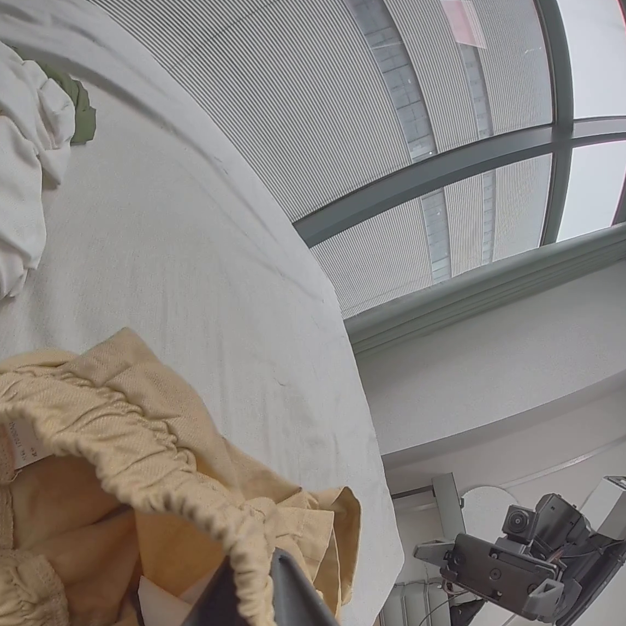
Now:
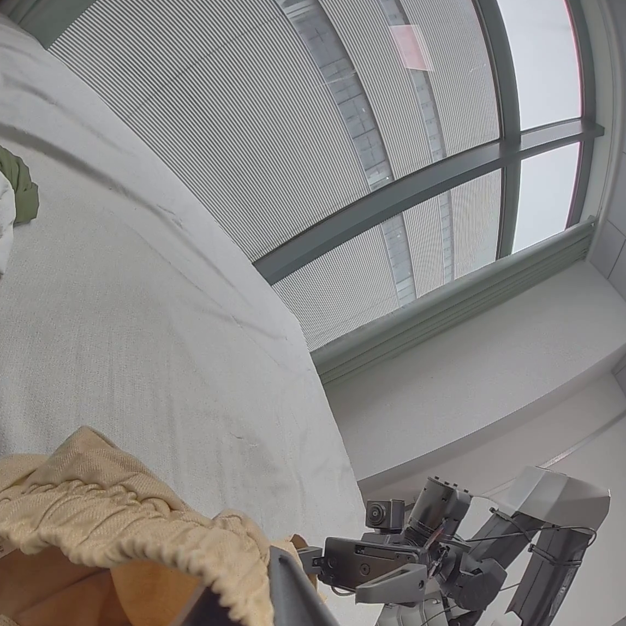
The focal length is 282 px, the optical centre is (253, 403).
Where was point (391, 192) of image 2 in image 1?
[433, 165]
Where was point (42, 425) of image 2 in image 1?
[95, 333]
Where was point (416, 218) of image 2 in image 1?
[458, 196]
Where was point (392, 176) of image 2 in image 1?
[435, 150]
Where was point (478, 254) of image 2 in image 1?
[519, 239]
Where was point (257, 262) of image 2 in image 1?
[295, 223]
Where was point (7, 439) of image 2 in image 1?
[57, 341]
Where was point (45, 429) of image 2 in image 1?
[98, 337]
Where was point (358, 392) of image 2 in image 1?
[385, 366]
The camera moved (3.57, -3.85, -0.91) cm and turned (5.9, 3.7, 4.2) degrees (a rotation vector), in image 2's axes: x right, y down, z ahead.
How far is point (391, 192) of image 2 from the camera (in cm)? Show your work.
Match in image 1: (433, 165)
Lens distortion: too large to triangulate
Estimated depth ≈ 110.1 cm
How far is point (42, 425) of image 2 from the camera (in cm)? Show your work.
Match in image 1: (95, 333)
Lens distortion: too large to triangulate
Estimated depth ≈ 18.2 cm
